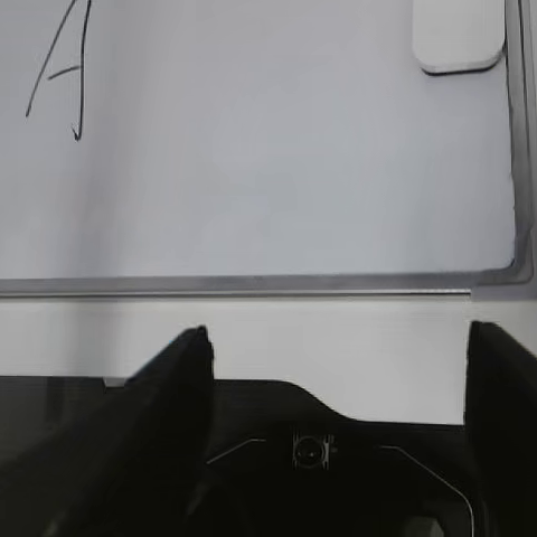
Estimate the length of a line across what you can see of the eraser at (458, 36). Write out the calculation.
Actual size ≈ 6.3 cm
Edges: (412, 36), (503, 36)
Size in the image = 503 - 412 = 91 px
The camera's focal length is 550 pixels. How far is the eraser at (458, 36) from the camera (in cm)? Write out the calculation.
Depth = focal length * actual size / size in the image = 550 * 6.3 / 91 = 38.1 cm
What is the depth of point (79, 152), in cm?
46.5
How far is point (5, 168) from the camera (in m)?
0.485
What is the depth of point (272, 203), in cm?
40.2
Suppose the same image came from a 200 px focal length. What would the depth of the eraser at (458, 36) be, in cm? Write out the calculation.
Depth = focal length * actual size / size in the image = 200 * 6.3 / 91 = 13.8 cm
